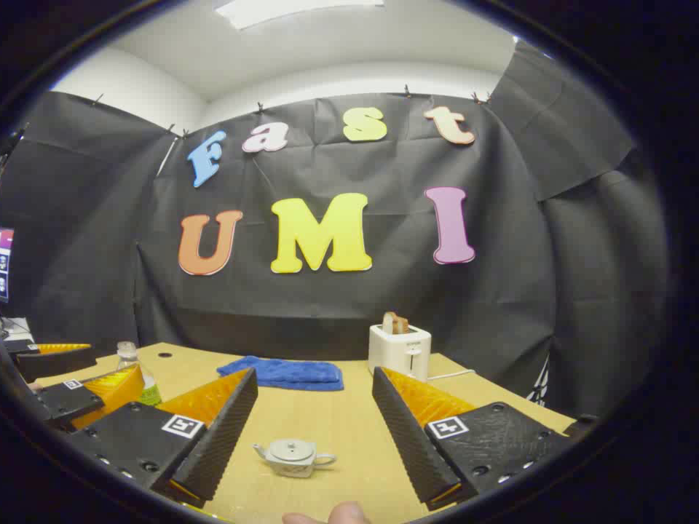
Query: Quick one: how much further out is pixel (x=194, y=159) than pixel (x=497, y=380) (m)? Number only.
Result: 0.271
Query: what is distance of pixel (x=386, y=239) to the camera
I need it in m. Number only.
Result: 0.787
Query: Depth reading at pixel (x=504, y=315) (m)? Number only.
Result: 0.700
